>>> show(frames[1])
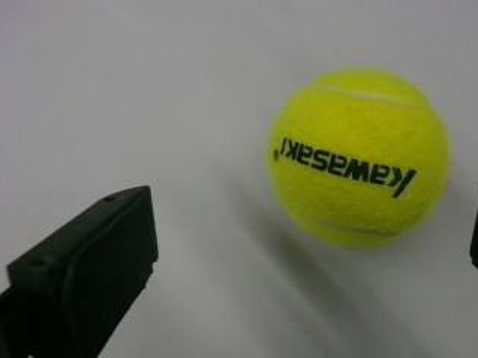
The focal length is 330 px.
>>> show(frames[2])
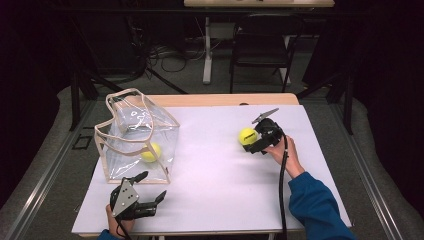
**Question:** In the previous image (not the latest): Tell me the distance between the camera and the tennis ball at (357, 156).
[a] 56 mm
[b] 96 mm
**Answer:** b

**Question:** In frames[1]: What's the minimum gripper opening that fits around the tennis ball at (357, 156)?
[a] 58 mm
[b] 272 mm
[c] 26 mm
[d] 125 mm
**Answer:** a

